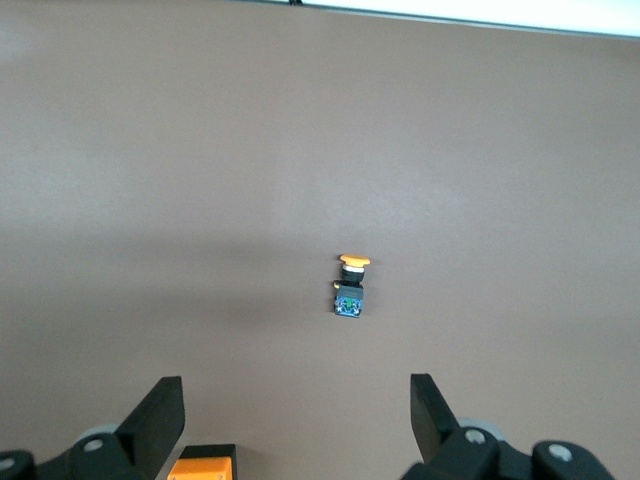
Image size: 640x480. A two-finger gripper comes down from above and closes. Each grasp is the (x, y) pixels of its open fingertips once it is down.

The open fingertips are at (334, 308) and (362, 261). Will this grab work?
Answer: No

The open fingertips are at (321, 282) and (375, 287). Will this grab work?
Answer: Yes

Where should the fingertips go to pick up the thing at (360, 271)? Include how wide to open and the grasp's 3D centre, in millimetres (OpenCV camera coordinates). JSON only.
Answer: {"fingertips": [[326, 281], [370, 287]], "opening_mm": 59, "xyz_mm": [34, 57, 516]}

